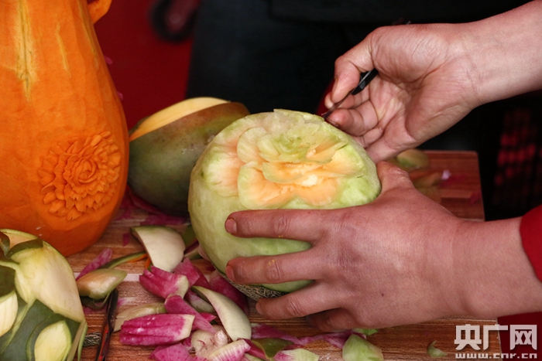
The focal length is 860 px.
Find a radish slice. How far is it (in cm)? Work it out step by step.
Position in the image: (156, 329)
Opposite edges: (120, 334), (191, 325)
Apparent size = √((191 − 120)² + (334 − 325)²) = 72 px
True size ≈ 5.5 cm
Distance = focal length × true size ÷ apparent size = 860 × 5.5 ÷ 72 = 65.7 cm
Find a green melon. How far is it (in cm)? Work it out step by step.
Position in the image: (275, 182)
Opposite edges: (193, 226), (354, 141)
Apparent size = √((354 − 193)² + (226 − 141)²) = 182 px
True size ≈ 13.7 cm
Distance = focal length × true size ÷ apparent size = 860 × 13.7 ÷ 182 = 64.7 cm
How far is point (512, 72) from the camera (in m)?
0.749
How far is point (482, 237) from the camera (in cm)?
58.3
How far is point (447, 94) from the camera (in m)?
0.765
